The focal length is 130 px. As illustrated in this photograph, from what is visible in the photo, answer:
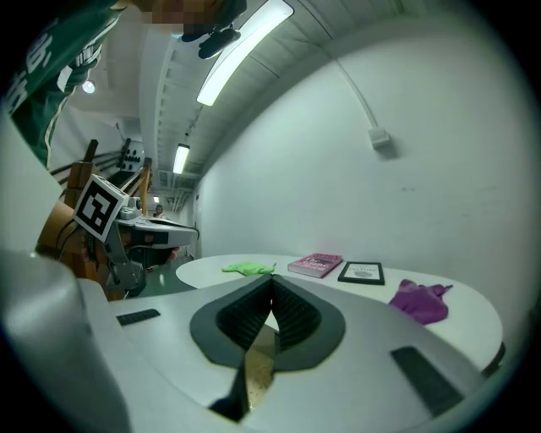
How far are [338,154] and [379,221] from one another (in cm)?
33.5

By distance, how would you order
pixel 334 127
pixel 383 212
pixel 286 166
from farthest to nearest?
pixel 286 166
pixel 334 127
pixel 383 212

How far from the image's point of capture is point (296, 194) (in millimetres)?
682

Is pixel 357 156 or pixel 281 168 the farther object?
pixel 281 168

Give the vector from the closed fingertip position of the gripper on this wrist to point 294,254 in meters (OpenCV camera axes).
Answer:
(0.131, 0.147, 0.568)

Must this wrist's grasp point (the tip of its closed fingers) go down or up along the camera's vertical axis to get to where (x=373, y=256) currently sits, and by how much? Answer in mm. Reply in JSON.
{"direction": "down", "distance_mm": 98}

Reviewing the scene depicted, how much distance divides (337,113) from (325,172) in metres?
0.313

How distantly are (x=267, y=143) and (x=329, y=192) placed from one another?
60.2 centimetres

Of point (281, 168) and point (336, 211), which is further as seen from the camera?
point (281, 168)

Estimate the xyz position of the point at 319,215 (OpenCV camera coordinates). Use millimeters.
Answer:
(228, -11, 582)

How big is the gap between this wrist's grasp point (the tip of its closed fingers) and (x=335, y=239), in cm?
50.6

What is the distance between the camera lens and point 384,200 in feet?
1.238

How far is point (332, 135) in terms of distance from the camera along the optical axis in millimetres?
514

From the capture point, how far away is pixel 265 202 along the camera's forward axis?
0.852 meters

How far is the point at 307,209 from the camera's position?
2.079ft

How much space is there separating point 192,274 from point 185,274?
23 mm

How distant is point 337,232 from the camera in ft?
1.693

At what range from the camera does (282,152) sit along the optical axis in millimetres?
752

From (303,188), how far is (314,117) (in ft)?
1.328

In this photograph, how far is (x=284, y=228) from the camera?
0.732 metres

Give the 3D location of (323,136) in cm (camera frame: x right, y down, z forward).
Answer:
(25.8, -40.5, 55.1)

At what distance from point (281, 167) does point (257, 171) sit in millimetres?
233

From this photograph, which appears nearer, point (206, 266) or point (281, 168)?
point (206, 266)

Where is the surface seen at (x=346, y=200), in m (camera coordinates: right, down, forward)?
(0.313, -0.070, 0.490)

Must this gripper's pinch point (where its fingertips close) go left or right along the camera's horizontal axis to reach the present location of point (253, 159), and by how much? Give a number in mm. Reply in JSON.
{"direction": "left", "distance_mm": 143}

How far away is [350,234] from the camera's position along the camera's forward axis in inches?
18.78

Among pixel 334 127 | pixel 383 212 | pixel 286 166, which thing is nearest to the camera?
pixel 383 212
